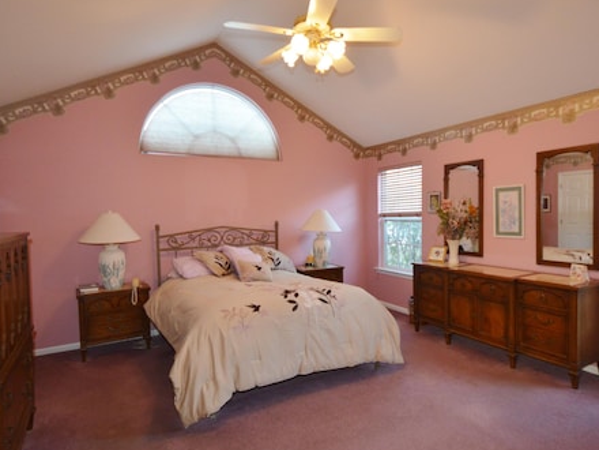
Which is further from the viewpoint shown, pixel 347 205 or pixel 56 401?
pixel 347 205

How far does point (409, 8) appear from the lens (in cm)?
339

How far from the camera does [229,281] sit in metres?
4.11

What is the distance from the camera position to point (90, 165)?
14.9 ft

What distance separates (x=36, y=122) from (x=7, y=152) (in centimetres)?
40

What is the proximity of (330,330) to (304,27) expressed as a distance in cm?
219

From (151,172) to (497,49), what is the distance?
12.4 ft

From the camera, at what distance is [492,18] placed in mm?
3173

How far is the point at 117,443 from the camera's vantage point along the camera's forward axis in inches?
102

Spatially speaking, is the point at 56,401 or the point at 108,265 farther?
the point at 108,265

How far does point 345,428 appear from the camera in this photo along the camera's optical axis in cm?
267

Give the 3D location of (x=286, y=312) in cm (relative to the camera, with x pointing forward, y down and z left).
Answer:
(316, 68, 10)

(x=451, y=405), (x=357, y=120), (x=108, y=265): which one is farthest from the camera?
(x=357, y=120)

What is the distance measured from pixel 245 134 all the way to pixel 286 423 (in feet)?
12.2

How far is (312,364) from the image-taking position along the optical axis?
3.17 metres

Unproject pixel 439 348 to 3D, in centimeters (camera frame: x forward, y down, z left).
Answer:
(413, 127, -144)

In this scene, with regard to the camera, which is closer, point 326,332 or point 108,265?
point 326,332

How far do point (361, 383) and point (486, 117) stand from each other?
3.05m

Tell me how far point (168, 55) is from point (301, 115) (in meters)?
1.84

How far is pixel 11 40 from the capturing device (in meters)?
3.07

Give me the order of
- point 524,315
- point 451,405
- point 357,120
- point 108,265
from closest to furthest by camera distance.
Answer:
1. point 451,405
2. point 524,315
3. point 108,265
4. point 357,120

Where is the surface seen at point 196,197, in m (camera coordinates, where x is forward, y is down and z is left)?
(5.08, -0.33, 1.25)

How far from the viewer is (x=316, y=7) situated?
2413 mm
